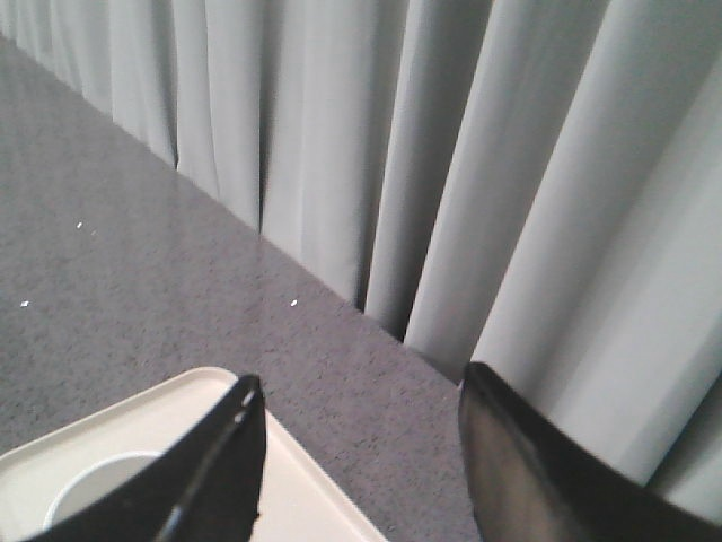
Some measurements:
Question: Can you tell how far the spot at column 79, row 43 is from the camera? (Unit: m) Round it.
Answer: 1.01 m

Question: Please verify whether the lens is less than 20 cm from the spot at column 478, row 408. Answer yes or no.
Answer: yes

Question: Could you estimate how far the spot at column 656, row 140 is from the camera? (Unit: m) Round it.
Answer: 0.41 m

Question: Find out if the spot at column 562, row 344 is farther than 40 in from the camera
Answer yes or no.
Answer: no

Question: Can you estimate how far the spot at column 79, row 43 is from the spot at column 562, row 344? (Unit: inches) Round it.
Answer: 38 in

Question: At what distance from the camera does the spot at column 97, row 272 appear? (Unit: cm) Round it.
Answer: 66 cm

